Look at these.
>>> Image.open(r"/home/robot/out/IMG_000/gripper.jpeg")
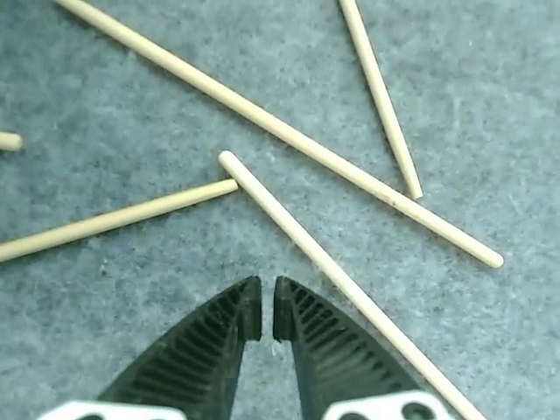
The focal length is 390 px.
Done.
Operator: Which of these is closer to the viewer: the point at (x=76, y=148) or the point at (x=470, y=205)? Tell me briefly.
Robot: Looks like the point at (x=76, y=148).
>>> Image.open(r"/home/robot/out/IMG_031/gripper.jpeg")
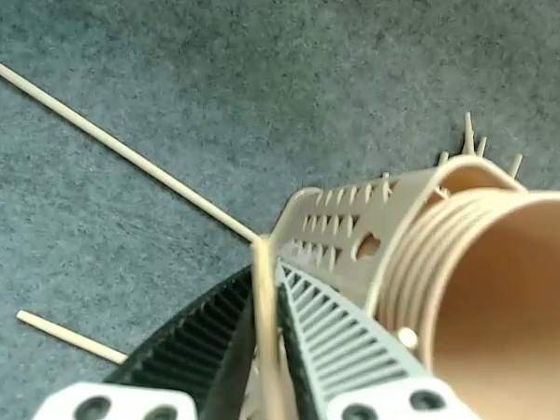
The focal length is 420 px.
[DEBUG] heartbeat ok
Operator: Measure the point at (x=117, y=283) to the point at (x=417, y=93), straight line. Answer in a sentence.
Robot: I'd say 24.4 centimetres.
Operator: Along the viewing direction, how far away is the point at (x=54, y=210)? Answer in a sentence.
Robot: I'd estimate 24.4 centimetres.
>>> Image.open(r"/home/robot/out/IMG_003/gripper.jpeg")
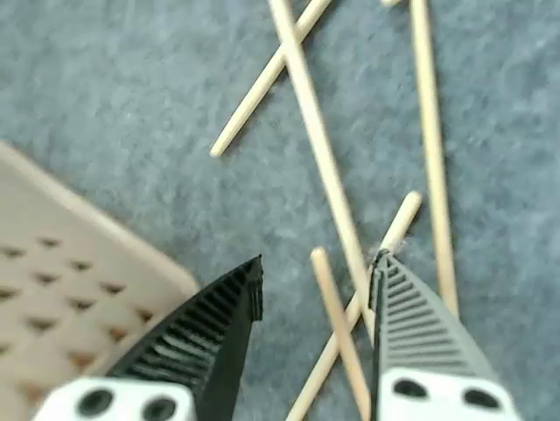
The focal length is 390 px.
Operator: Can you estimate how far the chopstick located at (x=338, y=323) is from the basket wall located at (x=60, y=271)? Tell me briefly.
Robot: Roughly 10.0 centimetres.
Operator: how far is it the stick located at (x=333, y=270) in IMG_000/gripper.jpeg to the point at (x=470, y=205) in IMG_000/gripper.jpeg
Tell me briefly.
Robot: Estimated: 6.2 centimetres.
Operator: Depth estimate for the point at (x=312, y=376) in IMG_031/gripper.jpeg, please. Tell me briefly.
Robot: 8.6 centimetres.
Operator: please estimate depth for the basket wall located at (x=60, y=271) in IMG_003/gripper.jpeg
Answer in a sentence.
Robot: That's 13.5 centimetres.
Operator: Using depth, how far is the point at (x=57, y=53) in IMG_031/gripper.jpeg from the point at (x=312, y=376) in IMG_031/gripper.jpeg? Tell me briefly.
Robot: Estimated: 24.3 centimetres.
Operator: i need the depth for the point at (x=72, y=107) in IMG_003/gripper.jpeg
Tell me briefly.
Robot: Looks like 17.9 centimetres.
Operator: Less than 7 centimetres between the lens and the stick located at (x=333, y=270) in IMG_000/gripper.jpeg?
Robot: No
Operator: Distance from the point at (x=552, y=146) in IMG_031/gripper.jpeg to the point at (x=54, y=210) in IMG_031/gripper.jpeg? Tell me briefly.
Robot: Around 37.3 centimetres.
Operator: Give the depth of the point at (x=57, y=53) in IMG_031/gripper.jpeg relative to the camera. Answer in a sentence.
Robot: It's roughly 24.6 centimetres from the lens.
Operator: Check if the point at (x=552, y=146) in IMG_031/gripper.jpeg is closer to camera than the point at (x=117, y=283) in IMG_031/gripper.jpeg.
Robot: No
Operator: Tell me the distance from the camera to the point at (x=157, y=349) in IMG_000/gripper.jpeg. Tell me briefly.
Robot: About 9.1 centimetres from the camera.
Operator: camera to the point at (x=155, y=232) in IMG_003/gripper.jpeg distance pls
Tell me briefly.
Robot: About 17.4 centimetres from the camera.
